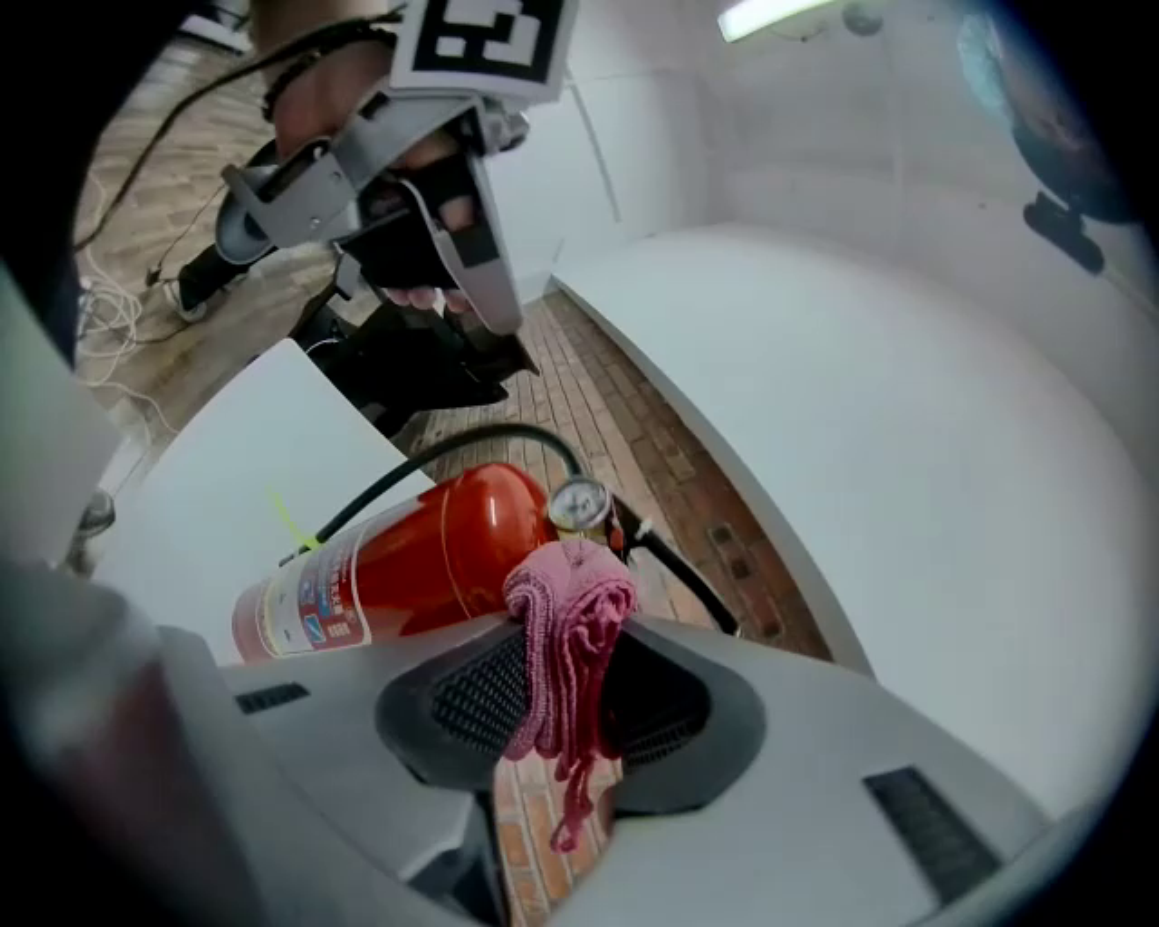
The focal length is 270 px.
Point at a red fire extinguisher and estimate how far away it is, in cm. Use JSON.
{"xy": [424, 565], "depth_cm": 13.9}
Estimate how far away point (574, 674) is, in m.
0.085
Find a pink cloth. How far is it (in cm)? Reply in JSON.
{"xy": [573, 594], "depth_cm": 9.4}
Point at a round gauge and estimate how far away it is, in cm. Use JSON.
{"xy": [582, 504], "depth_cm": 15.8}
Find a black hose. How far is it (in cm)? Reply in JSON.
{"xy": [504, 430], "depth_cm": 24.7}
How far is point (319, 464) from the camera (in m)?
0.398
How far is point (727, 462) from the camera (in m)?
0.482
